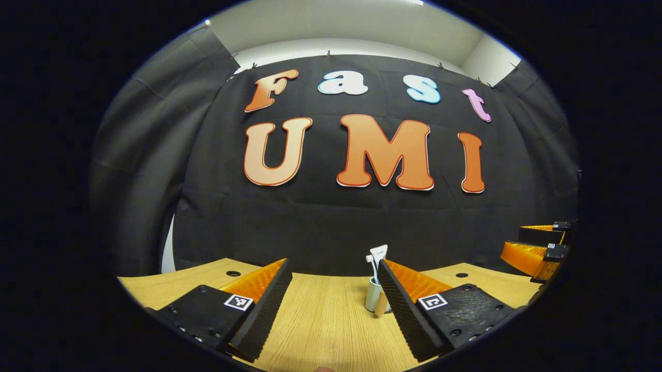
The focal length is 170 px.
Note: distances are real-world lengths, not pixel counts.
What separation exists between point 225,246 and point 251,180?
1.261ft

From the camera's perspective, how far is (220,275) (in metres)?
0.472

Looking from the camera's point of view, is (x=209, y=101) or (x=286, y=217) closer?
(x=286, y=217)

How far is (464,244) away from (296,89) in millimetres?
1189

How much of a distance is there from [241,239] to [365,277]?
1.862ft

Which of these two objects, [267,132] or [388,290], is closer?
[388,290]

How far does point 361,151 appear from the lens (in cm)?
62.0

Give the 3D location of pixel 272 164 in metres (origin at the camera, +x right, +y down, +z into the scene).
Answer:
(-0.241, -0.115, 0.652)

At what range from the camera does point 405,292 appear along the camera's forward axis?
0.071 metres

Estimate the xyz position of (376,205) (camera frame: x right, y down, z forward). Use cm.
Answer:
(17.3, 7.2, 59.6)

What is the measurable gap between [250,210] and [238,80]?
38.16 inches

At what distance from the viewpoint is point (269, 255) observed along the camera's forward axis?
60.7 centimetres

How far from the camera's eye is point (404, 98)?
65.2 centimetres

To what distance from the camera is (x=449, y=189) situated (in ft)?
1.934

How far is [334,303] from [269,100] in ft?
3.362

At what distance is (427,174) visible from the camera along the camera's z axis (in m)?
0.594

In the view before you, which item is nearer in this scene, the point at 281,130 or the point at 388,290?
the point at 388,290

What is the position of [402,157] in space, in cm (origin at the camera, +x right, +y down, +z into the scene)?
(28.7, -14.1, 60.6)

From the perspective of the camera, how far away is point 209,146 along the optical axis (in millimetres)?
693

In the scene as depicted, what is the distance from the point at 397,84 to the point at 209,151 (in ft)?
3.568

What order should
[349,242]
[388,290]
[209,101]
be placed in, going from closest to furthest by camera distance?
[388,290], [349,242], [209,101]

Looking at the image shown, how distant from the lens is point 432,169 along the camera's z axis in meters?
0.602

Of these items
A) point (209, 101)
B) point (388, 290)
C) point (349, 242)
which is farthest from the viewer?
point (209, 101)
